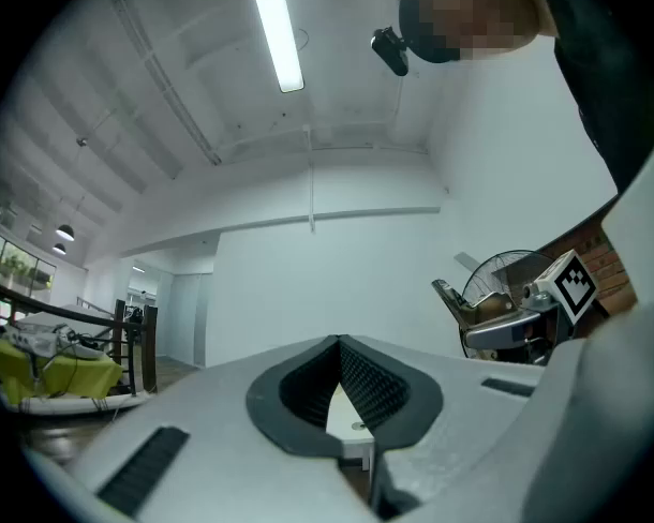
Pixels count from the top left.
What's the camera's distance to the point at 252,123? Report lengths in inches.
64.7 inches

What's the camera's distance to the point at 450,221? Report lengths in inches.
52.2 inches

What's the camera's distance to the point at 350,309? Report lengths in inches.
47.4 inches

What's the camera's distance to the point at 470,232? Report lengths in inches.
45.7 inches

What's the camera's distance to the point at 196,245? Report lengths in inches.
148.6 inches

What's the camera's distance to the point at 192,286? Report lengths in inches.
147.5 inches

